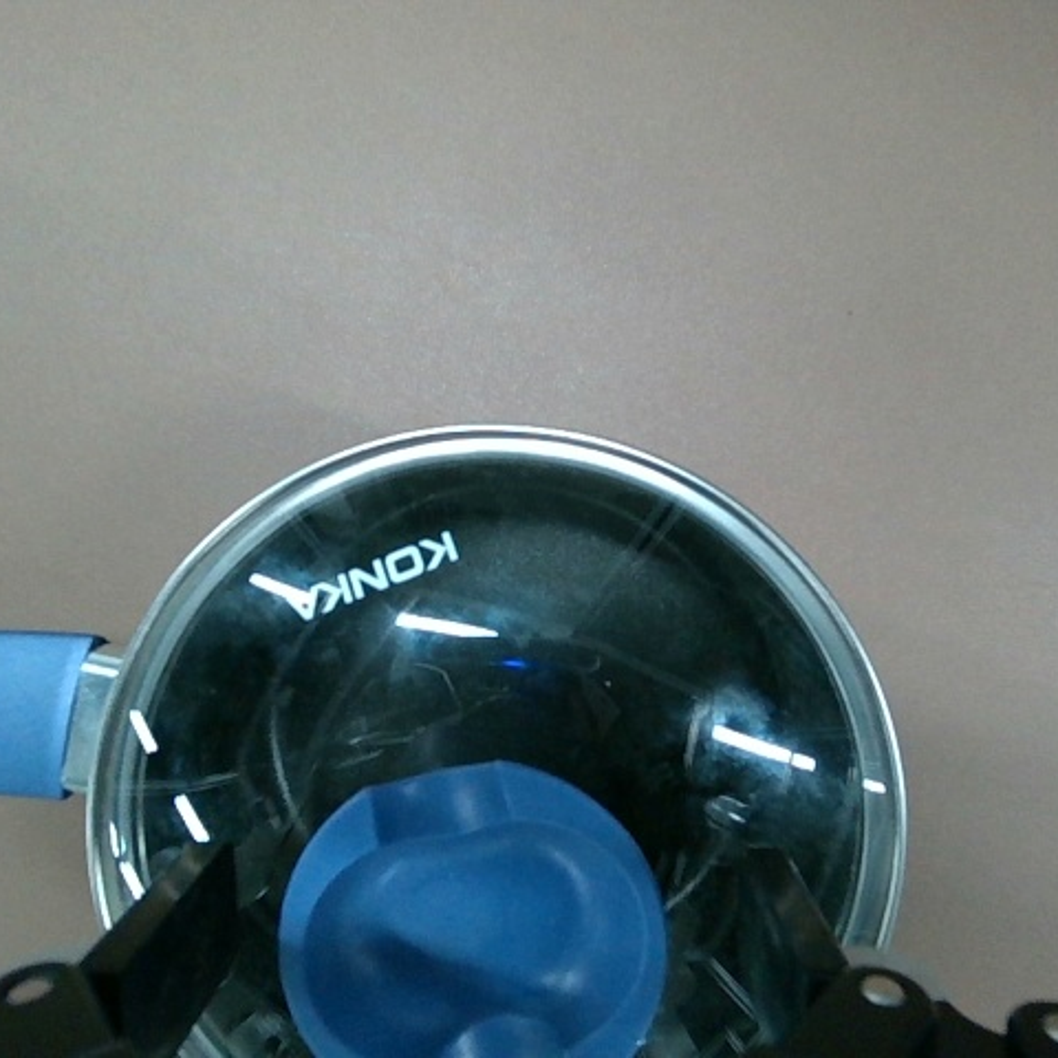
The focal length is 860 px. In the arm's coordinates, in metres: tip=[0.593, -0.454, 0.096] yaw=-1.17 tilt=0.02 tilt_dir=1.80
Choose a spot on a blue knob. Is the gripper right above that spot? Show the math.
Blue knob: pixel (472, 915)
Going straight down, the gripper lands at: (491, 861)
Error right in the picture ≈ 0.000 m
Error up in the picture ≈ 0.007 m (measured parallel to the ground, though from here the point appears below the landing spot)
Picture right, in the arm's axes = (cos(yaw), sin(yaw)) = (cos(-1.17), sin(-1.17)) = (0.390, -0.921)
Picture up, in the arm's axes = (-sin(yaw), cos(yaw)) = (0.921, 0.390)
Move = error right · picture right + error up · picture up = 0.000 · (0.390, -0.921) + 0.007 · (0.921, 0.390) = (0.006, 0.003) m
Goal = tip + move = (0.593, -0.454) + (0.006, 0.003) = (0.599, -0.451) m
Length of the move = √(0.006² + 0.003²) = 0.007 m
Lined up (within 0.02 m)? 0.007 < 0.02, so yes
